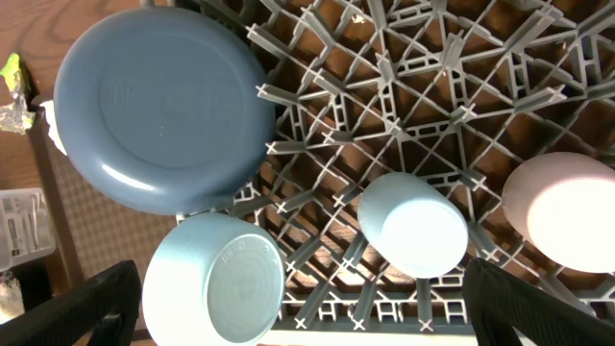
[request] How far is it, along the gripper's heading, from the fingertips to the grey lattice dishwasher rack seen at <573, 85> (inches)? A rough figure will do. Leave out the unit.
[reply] 8
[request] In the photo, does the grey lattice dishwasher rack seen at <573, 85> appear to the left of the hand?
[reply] nope
